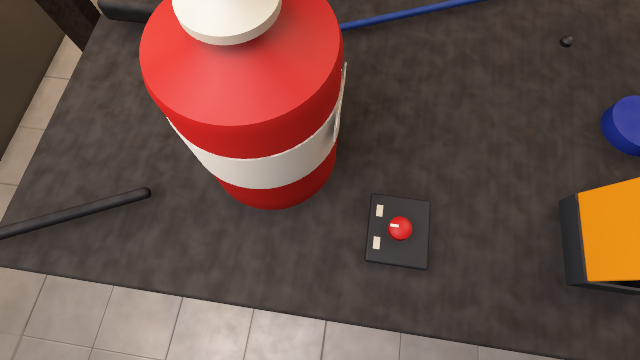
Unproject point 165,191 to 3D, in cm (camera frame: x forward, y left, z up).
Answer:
(79.6, 34.9, -2.6)

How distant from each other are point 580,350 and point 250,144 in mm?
725

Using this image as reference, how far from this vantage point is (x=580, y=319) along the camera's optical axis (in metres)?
0.69

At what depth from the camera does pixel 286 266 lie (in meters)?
0.73

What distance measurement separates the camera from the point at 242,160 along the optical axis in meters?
0.52

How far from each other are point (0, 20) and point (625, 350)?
2.47 m

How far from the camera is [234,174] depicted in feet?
1.91

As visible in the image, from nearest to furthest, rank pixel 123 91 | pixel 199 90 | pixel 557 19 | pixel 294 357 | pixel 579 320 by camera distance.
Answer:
pixel 199 90, pixel 579 320, pixel 123 91, pixel 557 19, pixel 294 357

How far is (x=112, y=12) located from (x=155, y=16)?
1.729ft

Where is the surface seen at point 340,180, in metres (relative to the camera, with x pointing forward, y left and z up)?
(0.800, -0.047, -0.001)

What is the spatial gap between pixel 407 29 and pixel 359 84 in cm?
22.3

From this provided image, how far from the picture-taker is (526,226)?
0.76 m

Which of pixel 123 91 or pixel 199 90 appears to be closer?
pixel 199 90

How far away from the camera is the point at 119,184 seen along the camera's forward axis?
2.636 feet

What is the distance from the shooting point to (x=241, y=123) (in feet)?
1.45

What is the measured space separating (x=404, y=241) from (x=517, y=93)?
488 mm

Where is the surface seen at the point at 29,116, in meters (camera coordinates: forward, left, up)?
(1.777, 1.466, 0.320)

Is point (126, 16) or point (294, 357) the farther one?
point (294, 357)

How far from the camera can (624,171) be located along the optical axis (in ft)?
2.62

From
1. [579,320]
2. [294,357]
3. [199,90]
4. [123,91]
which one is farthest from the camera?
[294,357]

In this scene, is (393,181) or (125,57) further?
(125,57)

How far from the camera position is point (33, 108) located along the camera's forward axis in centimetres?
179.4

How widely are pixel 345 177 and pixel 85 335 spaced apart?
4.353 ft
